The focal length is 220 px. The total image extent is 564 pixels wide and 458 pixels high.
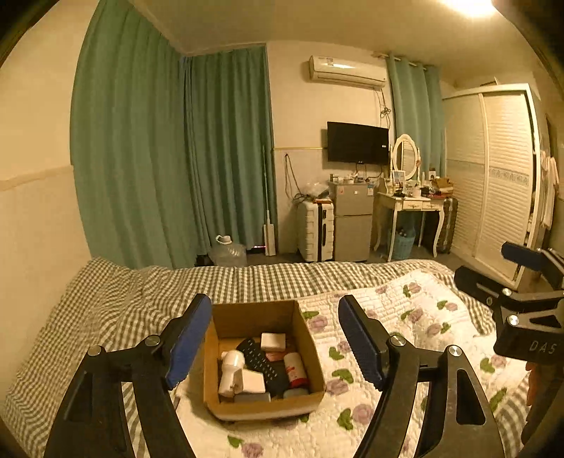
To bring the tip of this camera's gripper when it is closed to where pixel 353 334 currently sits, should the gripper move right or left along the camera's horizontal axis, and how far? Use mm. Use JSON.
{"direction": "right", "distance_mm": 39}

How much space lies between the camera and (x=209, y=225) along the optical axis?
7.827 ft

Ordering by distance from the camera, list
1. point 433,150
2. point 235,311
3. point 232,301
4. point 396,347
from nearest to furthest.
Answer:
point 396,347, point 235,311, point 232,301, point 433,150

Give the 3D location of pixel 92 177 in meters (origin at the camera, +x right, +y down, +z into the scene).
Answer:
(-0.916, -0.320, 0.773)

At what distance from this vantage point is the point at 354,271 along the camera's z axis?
2.185 ft

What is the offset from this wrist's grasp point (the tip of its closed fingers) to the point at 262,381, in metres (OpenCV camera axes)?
(-0.021, 0.224, 0.208)

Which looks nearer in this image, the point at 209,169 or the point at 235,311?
the point at 235,311

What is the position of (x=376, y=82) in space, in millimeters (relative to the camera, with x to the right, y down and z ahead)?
(1136, -1742, 1705)

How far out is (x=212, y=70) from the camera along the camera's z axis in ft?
5.884

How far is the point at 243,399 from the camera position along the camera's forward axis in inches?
11.68

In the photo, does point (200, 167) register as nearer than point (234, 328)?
No

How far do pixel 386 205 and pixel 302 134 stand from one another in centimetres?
115.4

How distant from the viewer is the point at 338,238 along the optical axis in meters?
2.025

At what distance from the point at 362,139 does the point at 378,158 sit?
0.280 meters

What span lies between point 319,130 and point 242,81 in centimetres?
99.9

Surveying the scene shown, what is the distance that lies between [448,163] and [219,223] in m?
3.019

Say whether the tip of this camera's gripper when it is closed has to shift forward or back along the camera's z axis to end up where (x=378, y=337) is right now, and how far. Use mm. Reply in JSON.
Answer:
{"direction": "back", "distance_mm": 53}

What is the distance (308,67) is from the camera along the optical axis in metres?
1.782

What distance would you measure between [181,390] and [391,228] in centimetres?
226.3

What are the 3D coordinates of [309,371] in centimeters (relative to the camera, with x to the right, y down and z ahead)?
(6.4, 23.5, 33.6)

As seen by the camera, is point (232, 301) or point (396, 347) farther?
point (232, 301)

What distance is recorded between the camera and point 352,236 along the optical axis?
6.661 ft

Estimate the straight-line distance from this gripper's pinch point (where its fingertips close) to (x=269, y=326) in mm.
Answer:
366

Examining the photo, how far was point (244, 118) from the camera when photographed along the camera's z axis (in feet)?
6.657

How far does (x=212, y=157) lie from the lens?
7.019 ft

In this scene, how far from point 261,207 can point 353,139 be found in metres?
1.256

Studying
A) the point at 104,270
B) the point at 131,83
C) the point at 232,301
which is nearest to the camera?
the point at 232,301
